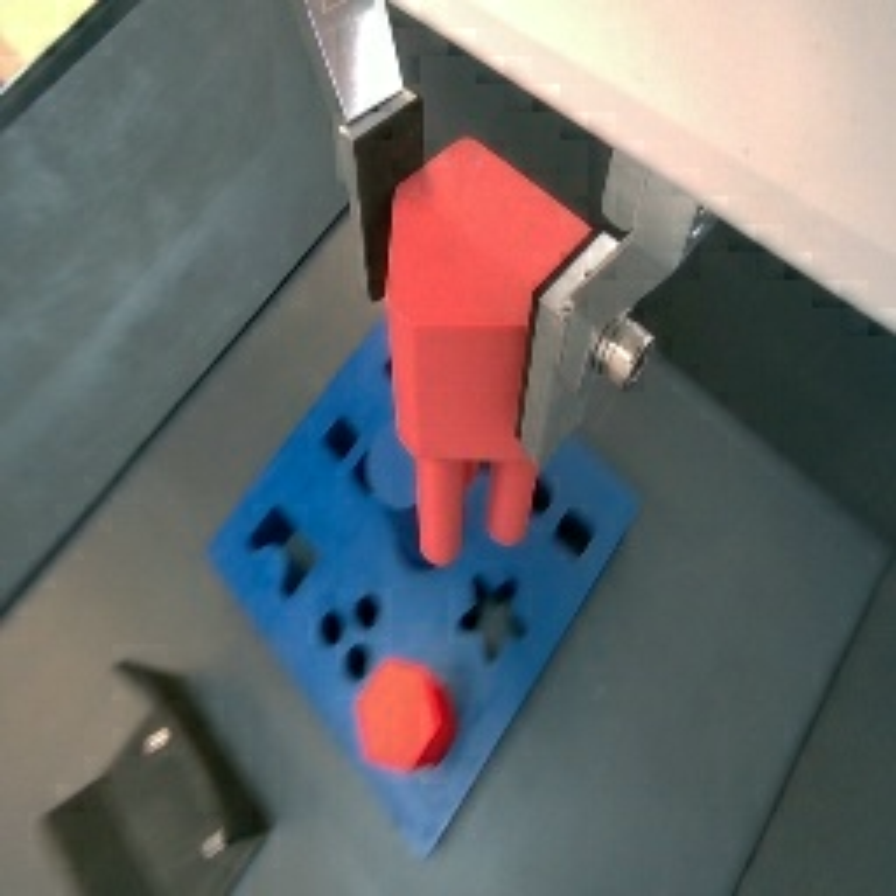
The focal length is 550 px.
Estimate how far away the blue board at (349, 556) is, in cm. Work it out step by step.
Real size ≈ 23.5 cm
Edges: (247, 494), (536, 672)
Size in pixels = √((536 - 247)² + (672 - 494)²) = 339 px
Distance from the camera = focal length · real size / size in pixels = 550 · 23.5 / 339 = 38.1 cm
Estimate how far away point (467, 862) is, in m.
0.374
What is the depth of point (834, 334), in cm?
35.4
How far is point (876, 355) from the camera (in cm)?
34.2
